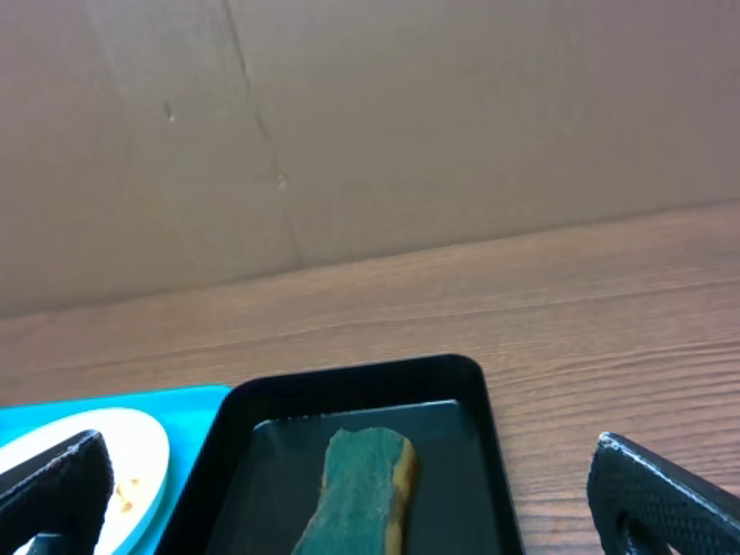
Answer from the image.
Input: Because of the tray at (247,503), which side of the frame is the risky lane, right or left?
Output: Left.
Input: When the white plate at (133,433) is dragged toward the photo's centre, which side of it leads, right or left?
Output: Right.
